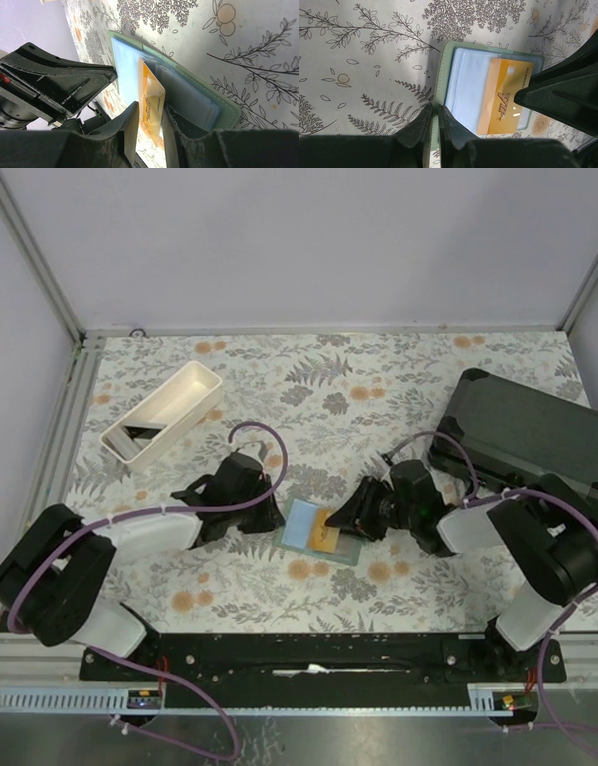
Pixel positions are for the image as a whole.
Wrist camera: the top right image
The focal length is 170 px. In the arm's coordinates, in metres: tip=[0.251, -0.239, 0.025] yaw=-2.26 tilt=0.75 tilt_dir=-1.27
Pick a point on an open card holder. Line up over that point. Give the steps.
Open card holder: pixel (443, 78)
Where the gripper would land: (434, 108)
Gap right in the image ≈ 0.008 m
Gap up in the image ≈ 0.027 m
Image right, in the arm's axes = (cos(yaw), sin(yaw)) = (cos(-2.26), sin(-2.26)) = (-0.636, -0.772)
Image up, in the arm's axes = (-sin(yaw), cos(yaw)) = (0.772, -0.636)
Move = gap right * image right + gap up * image up = 0.008 * (-0.636, -0.772) + 0.027 * (0.772, -0.636) = (0.016, -0.023) m
Goal = tip + move = (0.251, -0.239) + (0.016, -0.023) = (0.267, -0.262) m
Length of the move = sqrt(0.016^2 + (-0.023)^2) = 0.028 m
Lined up to begin with (within 0.02 m)? 0.028 >= 0.02, so no
